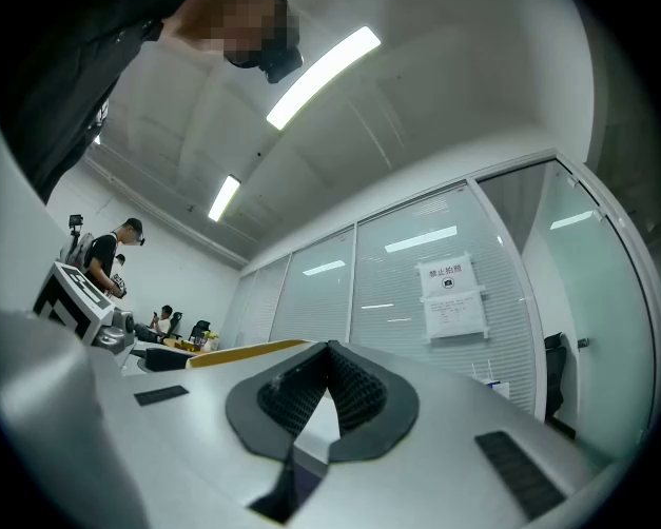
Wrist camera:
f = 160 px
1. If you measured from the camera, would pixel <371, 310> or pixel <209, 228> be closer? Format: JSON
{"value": "pixel <371, 310>"}
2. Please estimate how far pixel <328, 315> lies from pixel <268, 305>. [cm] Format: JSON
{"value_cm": 106}
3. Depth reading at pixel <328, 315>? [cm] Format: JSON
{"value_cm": 125}
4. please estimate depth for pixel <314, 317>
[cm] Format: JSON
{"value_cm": 133}
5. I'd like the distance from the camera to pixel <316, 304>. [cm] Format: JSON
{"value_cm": 140}
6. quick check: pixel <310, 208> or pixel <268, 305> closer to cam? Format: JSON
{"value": "pixel <268, 305>"}
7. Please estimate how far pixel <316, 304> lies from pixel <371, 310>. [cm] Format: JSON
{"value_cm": 55}
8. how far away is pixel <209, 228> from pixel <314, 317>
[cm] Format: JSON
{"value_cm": 348}
